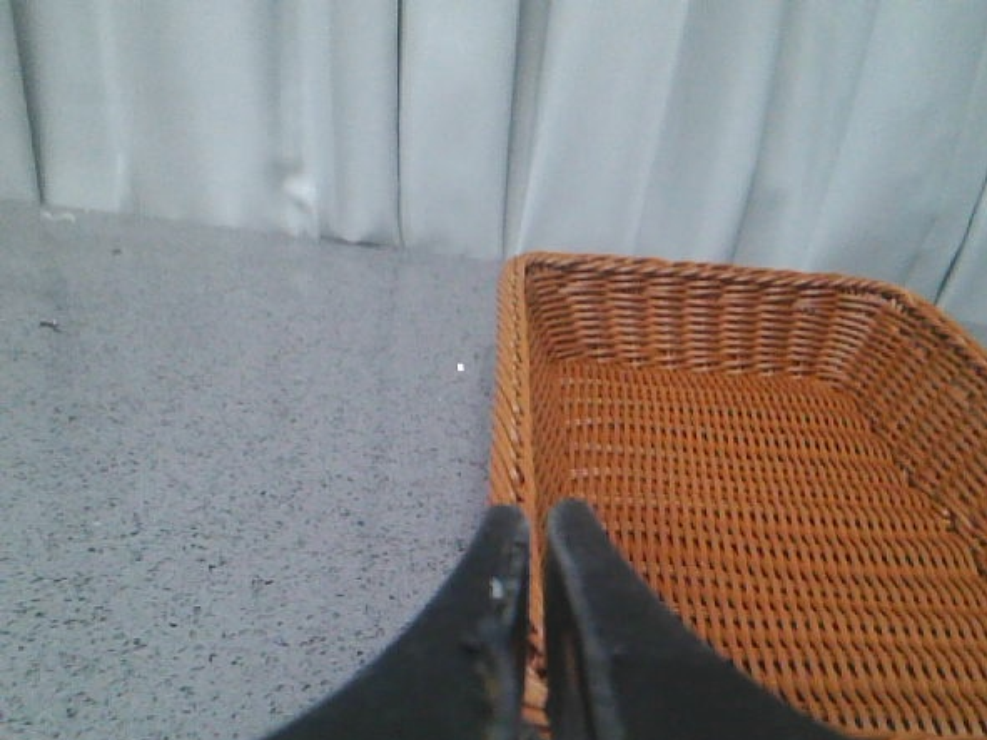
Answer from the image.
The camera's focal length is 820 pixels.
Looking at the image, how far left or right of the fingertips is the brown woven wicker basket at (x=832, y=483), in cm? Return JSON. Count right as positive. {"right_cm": 14.3}
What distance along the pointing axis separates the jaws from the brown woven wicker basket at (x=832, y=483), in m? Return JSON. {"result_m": 0.246}
